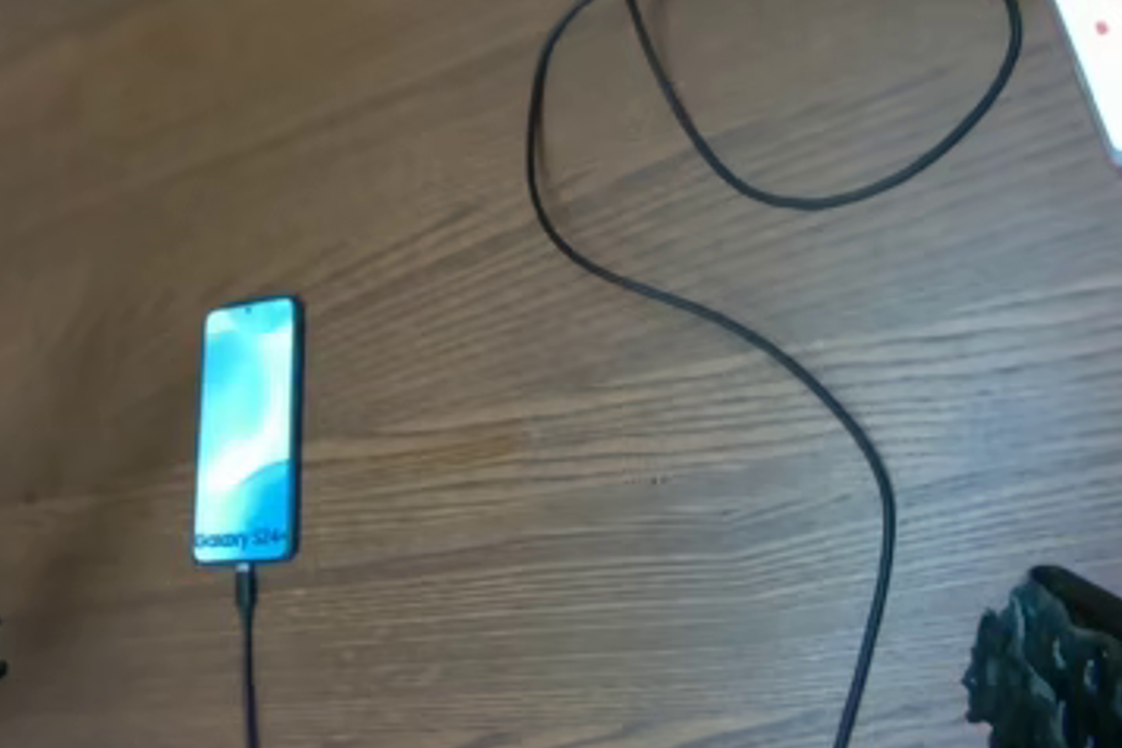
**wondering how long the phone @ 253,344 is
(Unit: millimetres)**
I'd put the phone @ 253,344 at 156 mm.

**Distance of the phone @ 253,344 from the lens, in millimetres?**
I'd say 640 mm.

